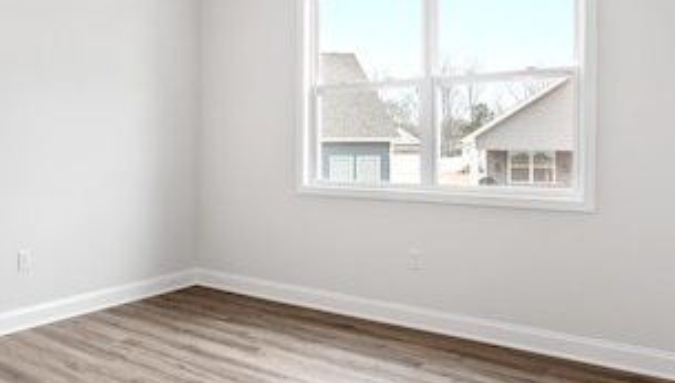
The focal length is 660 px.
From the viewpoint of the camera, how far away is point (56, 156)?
4248mm

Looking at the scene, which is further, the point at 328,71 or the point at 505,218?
the point at 328,71

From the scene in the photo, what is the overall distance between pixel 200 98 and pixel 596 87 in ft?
9.85

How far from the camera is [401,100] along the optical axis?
15.5 ft

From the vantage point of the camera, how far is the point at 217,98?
5399 millimetres

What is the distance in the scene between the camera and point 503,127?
14.3 ft

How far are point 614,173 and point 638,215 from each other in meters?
0.25

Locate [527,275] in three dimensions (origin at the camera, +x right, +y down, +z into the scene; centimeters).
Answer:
(108, 48, 423)

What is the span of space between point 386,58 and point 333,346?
2.03 m

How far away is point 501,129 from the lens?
437 centimetres

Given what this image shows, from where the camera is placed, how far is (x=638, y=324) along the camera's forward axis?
12.9ft

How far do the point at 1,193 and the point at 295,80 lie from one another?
2295 millimetres

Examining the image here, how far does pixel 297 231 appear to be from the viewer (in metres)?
5.07

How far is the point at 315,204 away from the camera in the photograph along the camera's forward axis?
4977 mm

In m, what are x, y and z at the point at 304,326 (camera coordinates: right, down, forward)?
(-0.25, 0.90, 4.51)

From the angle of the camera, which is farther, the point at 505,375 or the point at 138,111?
the point at 138,111

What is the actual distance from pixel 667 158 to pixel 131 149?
3.44 meters

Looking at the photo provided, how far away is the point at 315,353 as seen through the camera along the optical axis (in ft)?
13.0

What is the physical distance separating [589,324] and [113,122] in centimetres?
334

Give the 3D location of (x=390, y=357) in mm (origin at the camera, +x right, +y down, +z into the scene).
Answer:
(270, 942, 3967)
